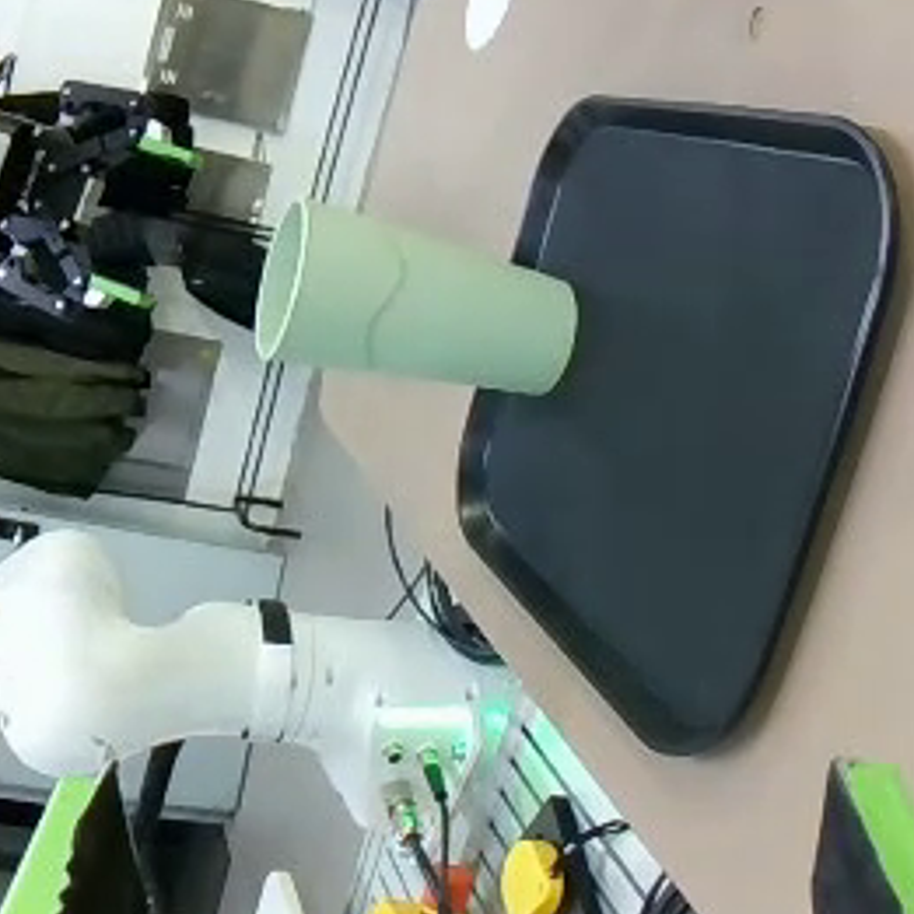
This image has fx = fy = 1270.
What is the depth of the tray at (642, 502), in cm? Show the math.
True size ≈ 26.5 cm
Opposite edges: (593, 685), (747, 114)
Size in pixels = √((747 - 593)² + (685 - 114)²) = 591 px
Distance from the camera = focal length × true size / size in pixels = 1270 × 26.5 / 591 = 56.9 cm
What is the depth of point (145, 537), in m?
4.257
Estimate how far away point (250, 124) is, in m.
4.213
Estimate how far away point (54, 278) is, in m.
0.784
